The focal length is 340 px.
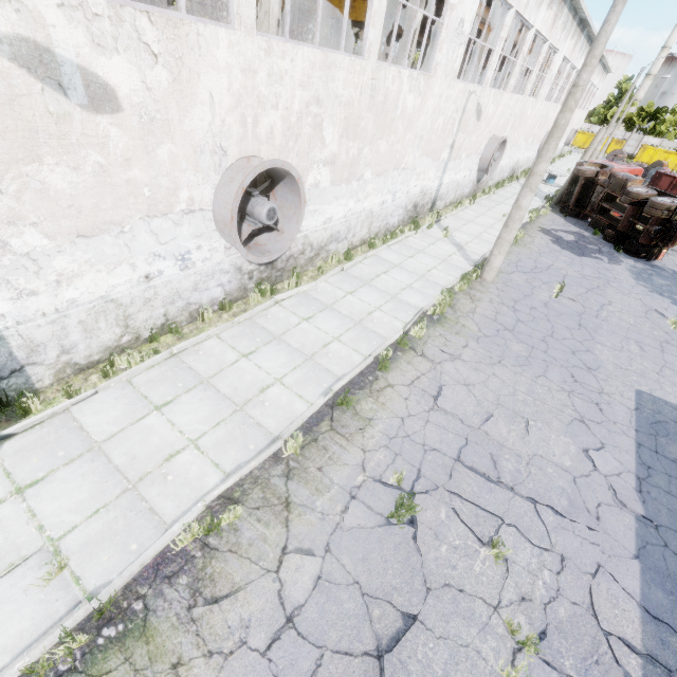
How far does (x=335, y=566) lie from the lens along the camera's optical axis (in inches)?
181

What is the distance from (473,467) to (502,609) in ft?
6.70

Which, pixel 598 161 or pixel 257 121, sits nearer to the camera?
pixel 257 121

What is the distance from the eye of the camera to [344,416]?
255 inches

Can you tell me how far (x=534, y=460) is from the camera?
646 centimetres

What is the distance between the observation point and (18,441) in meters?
5.22

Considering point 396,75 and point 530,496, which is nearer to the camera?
point 530,496

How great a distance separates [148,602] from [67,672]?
0.82 metres

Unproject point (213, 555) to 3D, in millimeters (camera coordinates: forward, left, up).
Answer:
(4465, 1653, -2867)

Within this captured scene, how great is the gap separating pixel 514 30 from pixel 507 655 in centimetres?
3091

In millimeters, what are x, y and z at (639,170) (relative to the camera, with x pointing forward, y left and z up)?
(19891, -17684, 9852)

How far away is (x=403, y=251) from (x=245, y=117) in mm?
7960

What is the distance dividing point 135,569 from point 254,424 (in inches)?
99.8

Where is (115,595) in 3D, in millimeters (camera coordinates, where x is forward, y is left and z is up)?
(4012, 2639, -3040)

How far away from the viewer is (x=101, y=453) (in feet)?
17.3

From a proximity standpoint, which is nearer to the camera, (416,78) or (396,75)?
(396,75)

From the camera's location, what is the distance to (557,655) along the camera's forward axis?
4180mm

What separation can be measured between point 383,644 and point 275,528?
1.89 metres

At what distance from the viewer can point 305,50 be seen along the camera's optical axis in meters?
6.90

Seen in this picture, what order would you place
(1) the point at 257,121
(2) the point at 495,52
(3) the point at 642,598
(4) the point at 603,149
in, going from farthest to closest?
(4) the point at 603,149 > (2) the point at 495,52 > (1) the point at 257,121 > (3) the point at 642,598

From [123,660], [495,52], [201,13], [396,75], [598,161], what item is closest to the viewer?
[123,660]

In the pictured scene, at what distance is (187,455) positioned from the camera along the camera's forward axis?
547 cm

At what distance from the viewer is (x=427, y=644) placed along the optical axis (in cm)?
405
